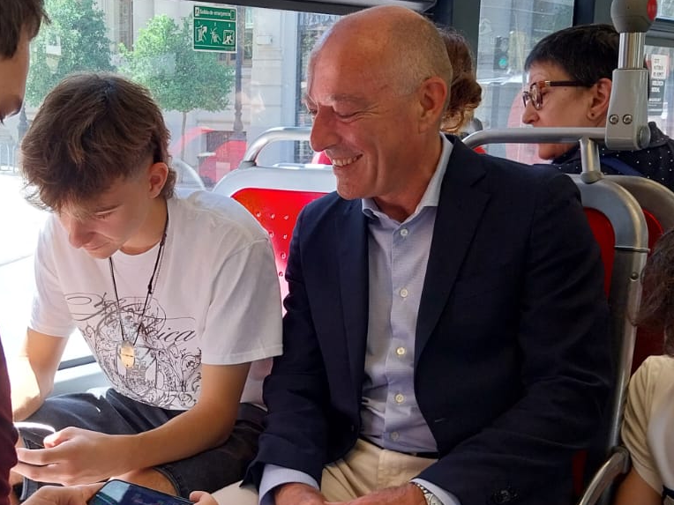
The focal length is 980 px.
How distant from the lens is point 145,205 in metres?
2.29

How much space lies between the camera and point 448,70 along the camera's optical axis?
7.81ft

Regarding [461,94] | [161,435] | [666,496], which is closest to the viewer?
[666,496]

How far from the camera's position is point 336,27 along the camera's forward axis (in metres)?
2.38

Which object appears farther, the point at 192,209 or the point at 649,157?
the point at 649,157

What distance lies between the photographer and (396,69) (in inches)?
89.8

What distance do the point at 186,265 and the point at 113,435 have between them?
0.46 m

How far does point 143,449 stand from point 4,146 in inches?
55.0

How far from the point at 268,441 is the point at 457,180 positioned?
2.38 ft

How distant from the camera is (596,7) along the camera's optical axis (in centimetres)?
570

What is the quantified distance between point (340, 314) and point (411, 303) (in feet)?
0.55

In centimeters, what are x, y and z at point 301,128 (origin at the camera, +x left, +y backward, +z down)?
(13, -343, -43)

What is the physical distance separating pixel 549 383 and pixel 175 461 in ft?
2.77

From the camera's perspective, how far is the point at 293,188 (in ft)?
11.0

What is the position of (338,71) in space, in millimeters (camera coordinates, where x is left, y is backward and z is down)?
(1, -2295, -415)

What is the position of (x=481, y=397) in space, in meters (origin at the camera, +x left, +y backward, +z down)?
(-0.31, -2.16, 0.32)

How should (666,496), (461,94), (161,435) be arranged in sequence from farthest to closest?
(461,94) > (161,435) > (666,496)

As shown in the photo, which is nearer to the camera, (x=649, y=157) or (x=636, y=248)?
(x=636, y=248)

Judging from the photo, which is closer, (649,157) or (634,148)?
(634,148)

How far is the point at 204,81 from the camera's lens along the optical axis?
3569 millimetres

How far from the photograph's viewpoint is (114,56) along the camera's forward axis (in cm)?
326

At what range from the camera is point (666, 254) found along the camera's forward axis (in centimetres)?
169

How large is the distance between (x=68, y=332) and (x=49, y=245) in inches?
10.2
